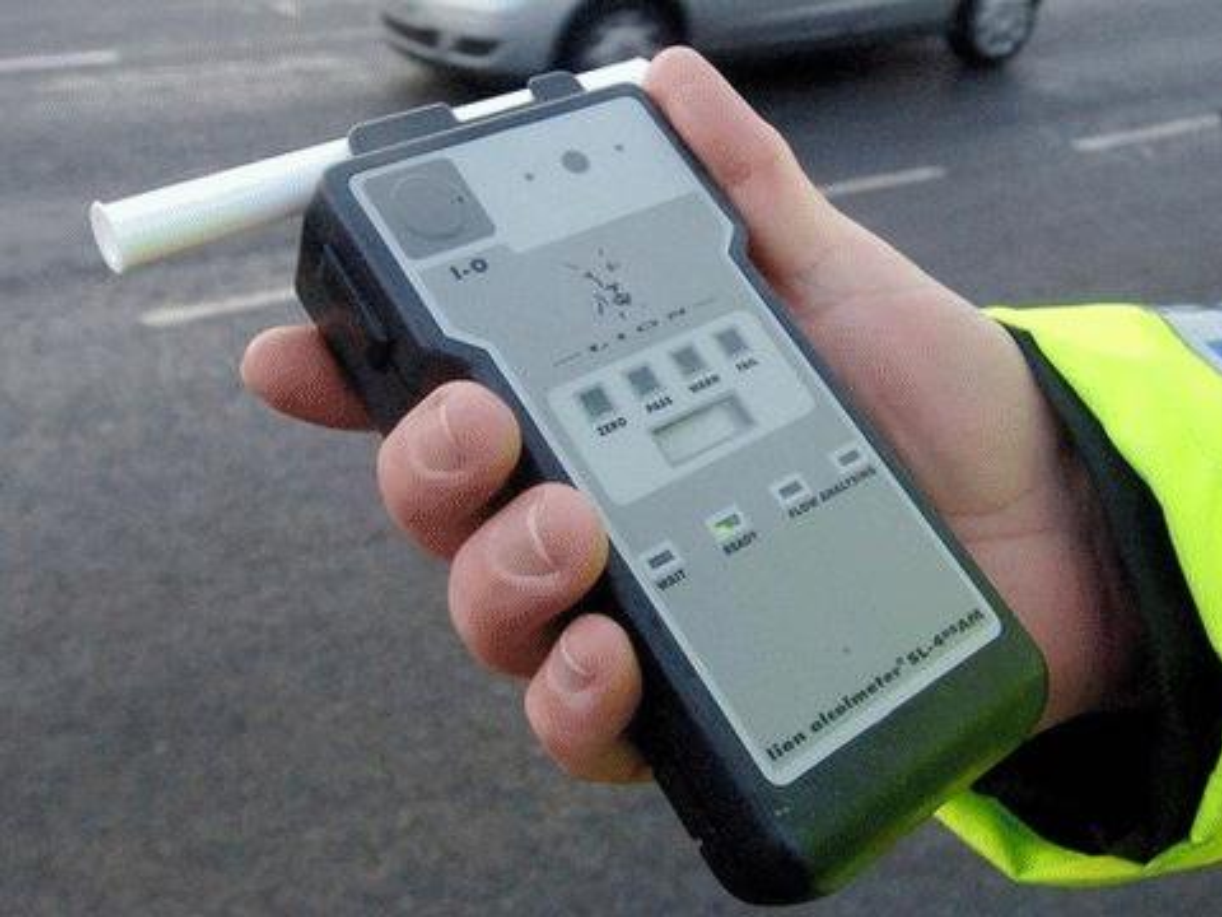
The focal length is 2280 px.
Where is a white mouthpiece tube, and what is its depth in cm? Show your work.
Location: (255, 192)
Opposite edges: (98, 243), (642, 59)
Size in pixels = sqrt((642 - 98)^2 + (243 - 59)^2) = 574 px
True size: about 10.5 cm
Distance from the camera = focal length * true size / size in pixels = 2280 * 10.5 / 574 = 41.7 cm
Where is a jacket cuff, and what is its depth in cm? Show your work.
Location: (1179, 681)
Opposite edges: (1022, 329), (1129, 859)
Size in pixels = sqrt((1129 - 1022)^2 + (859 - 329)^2) = 541 px
True size: about 11.0 cm
Distance from the camera = focal length * true size / size in pixels = 2280 * 11.0 / 541 = 46.4 cm
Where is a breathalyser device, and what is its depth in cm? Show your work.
Location: (678, 464)
Opposite edges: (418, 113), (930, 808)
Size in pixels = sqrt((930 - 418)^2 + (808 - 113)^2) = 863 px
True size: about 16.8 cm
Distance from the camera = focal length * true size / size in pixels = 2280 * 16.8 / 863 = 44.4 cm
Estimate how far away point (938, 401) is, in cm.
49.9
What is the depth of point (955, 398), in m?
0.50
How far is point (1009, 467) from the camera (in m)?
0.50
